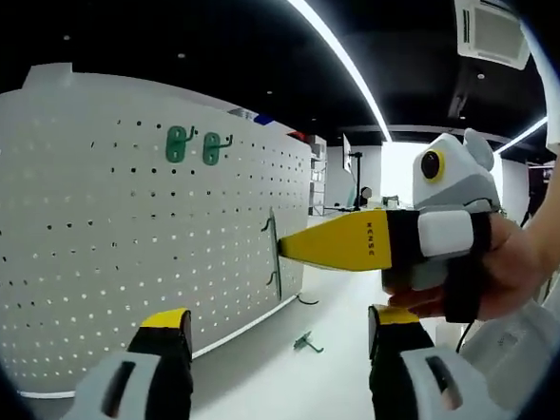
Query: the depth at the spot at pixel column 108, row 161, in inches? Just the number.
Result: 5.7
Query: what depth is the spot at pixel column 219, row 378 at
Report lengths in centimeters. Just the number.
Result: 20.4
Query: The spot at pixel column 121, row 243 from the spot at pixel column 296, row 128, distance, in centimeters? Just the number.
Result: 493.0
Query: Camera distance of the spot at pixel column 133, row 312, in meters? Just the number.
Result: 0.169
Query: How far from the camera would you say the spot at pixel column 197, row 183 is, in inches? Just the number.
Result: 9.3
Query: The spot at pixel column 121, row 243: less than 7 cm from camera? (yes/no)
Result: no
